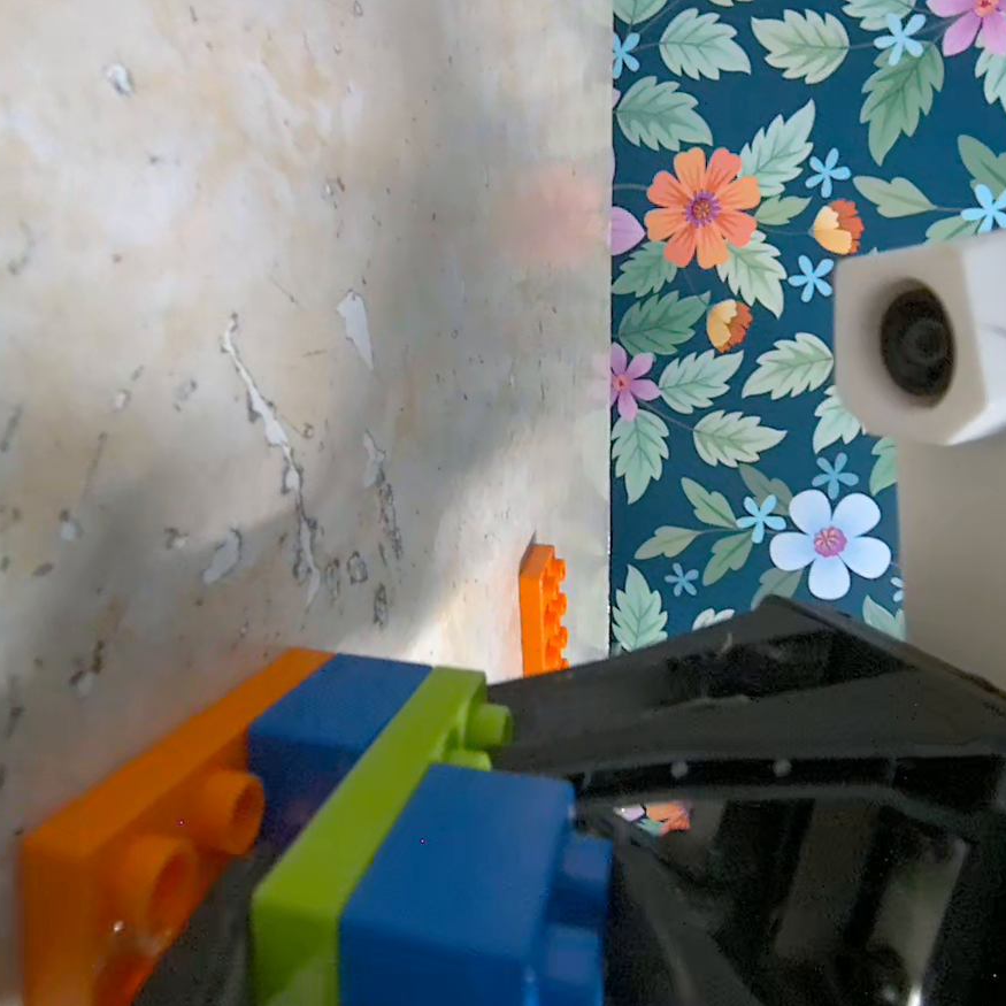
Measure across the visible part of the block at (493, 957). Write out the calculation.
Actual size: about 2.5 cm
Opposite edges: (341, 950), (603, 963)
Size in pixels = sqrt((603 - 341)^2 + (963 - 950)^2) = 262 px
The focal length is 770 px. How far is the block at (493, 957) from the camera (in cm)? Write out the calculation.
Distance from the camera = focal length * actual size / size in pixels = 770 * 2.5 / 262 = 7.3 cm
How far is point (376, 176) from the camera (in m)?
0.178
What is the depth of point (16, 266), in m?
0.088
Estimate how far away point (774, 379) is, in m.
0.659
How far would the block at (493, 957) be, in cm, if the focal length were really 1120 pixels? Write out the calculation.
Distance from the camera = focal length * actual size / size in pixels = 1120 * 2.5 / 262 = 10.7 cm
